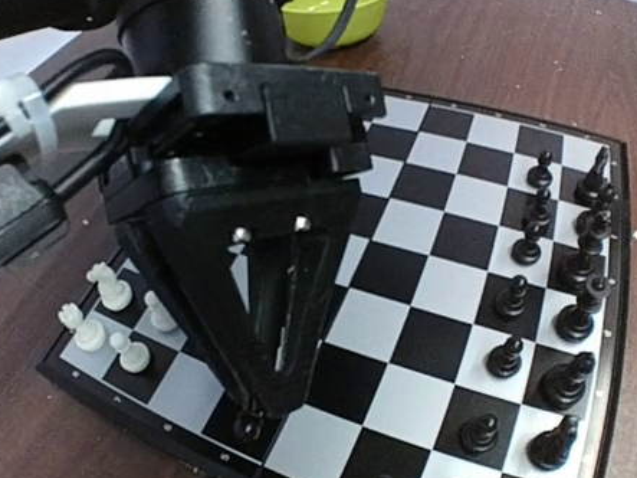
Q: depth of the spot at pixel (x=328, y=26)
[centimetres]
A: I'd say 37.4 cm.
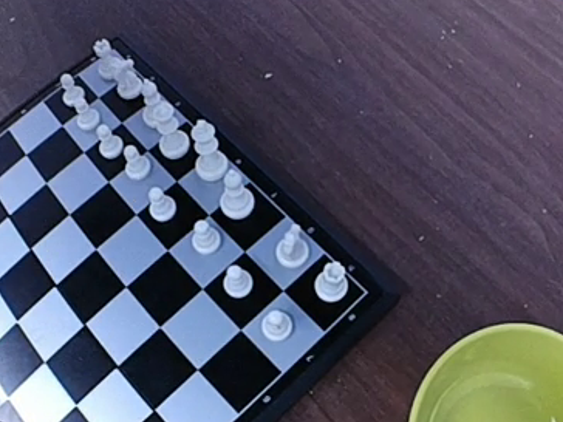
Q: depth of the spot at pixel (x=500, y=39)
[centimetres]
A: I'd say 39.0 cm.
